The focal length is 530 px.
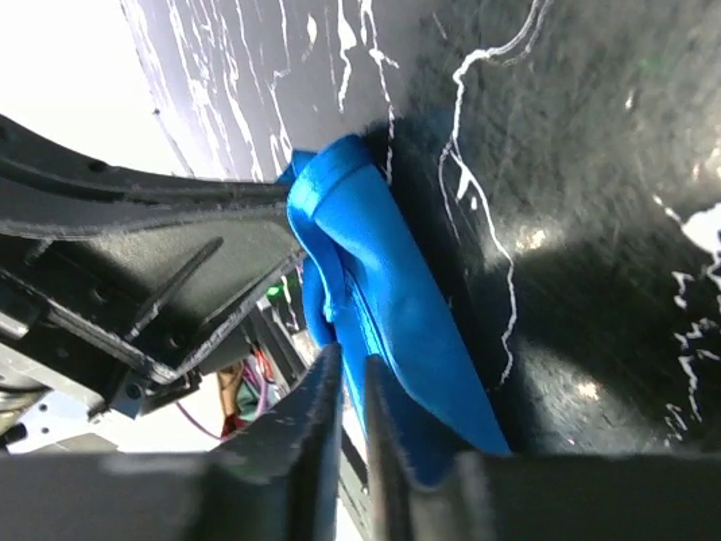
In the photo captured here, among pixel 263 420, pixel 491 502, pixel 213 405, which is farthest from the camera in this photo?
pixel 213 405

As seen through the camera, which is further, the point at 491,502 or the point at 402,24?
the point at 402,24

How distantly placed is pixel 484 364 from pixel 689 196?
7.7cm

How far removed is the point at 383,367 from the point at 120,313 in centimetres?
10.2

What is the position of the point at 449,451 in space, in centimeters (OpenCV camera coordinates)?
(1.3, 2.7, 7.7)

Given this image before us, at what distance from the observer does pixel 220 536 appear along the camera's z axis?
0.045 m

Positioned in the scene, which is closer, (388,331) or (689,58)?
(689,58)

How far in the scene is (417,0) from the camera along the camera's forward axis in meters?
0.103

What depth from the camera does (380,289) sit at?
0.439 feet

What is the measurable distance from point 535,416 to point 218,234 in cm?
10.7

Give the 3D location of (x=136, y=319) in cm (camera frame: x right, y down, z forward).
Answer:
(-7.6, 1.6, 17.7)

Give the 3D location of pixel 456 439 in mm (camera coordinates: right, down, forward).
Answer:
(15, 27, 83)

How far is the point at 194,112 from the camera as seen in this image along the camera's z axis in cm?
36.8

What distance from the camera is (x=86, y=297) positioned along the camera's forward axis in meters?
0.172

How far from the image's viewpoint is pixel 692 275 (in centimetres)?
7.3

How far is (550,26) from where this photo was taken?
7.8 cm

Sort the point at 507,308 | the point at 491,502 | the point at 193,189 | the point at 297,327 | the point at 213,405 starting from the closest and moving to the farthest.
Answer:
1. the point at 491,502
2. the point at 507,308
3. the point at 193,189
4. the point at 297,327
5. the point at 213,405

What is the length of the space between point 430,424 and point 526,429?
0.051m

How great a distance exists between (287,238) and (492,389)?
0.254 feet

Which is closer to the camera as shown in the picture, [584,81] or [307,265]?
[584,81]

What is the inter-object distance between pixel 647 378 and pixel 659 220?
0.029 metres

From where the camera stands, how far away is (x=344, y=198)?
0.134 meters

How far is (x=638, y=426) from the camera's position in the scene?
0.094m
